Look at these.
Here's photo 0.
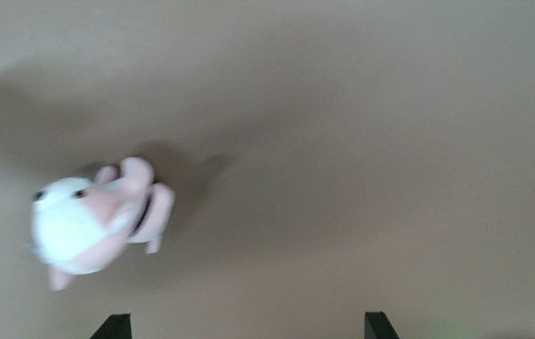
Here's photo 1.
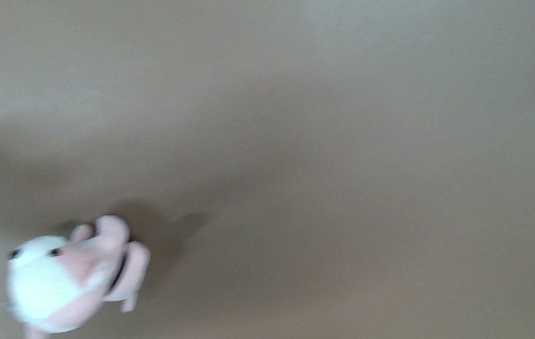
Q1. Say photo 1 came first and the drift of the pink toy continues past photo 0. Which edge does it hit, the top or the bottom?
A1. The top.

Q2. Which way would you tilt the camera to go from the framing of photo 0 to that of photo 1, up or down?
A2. Up.

